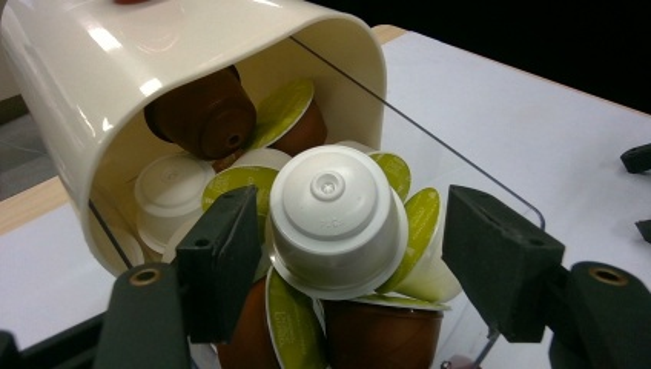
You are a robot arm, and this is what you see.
Looking through the camera, the cream container at (115, 69) is about 9.5 centimeters away.
Between the white capsule at (333, 216) and the spot at (16, 311), the lens is nearest to the white capsule at (333, 216).
Given the spot at (34, 66) and the spot at (524, 299), the farther one from the lens is the spot at (34, 66).
In camera coordinates, the spot at (485, 172) has a depth of 33.7 centimeters.
Seen from the camera, the spot at (591, 246) lies at a depth of 27.3 centimeters.
Going straight from the white capsule at (333, 216) to the cream container at (115, 69) covers 7.6 centimeters.
